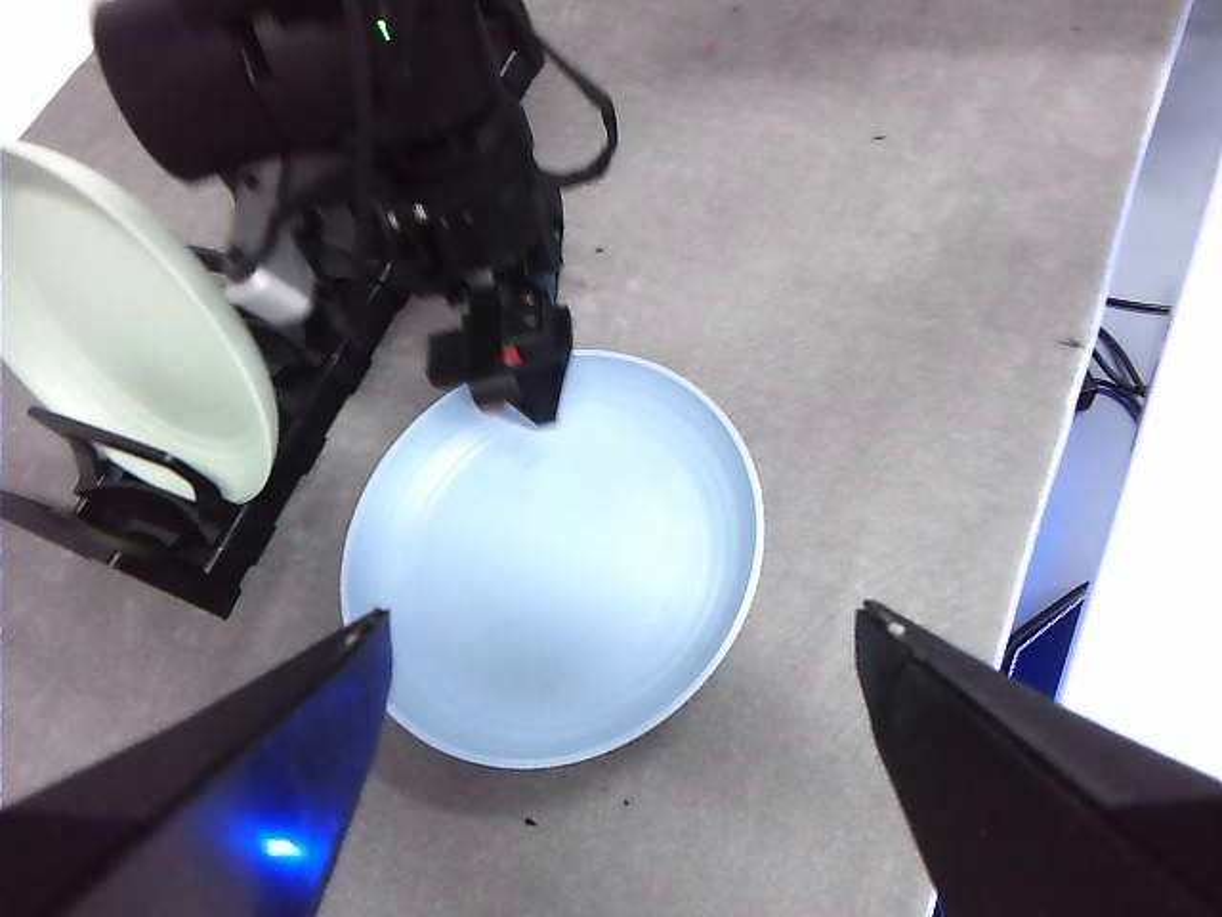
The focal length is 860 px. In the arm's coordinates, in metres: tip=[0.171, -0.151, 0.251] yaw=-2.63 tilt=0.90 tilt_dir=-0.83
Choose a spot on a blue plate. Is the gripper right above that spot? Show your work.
Blue plate: at (562, 568)
Spot straight below the gripper: (800, 821)
Gap right in the image ≈ -0.098 m
Gap up in the image ≈ 0.111 m
Image right, in the arm's axes = (cos(yaw), sin(yaw)) = (cos(-2.63), sin(-2.63)) = (-0.872, -0.490)
Image up, in the arm's axes = (-sin(yaw), cos(yaw)) = (0.490, -0.872)
Move = gap right · image right + gap up · image up = -0.098 · (-0.872, -0.490) + 0.111 · (0.490, -0.872) = (0.140, -0.049) m
Goal = tip + move = (0.171, -0.151) + (0.140, -0.049) = (0.311, -0.200) m
Distance to move = √(0.140² + (-0.049)²) = 0.148 m
Lined up (within 0.02 m)? 0.148 ≥ 0.02, so no
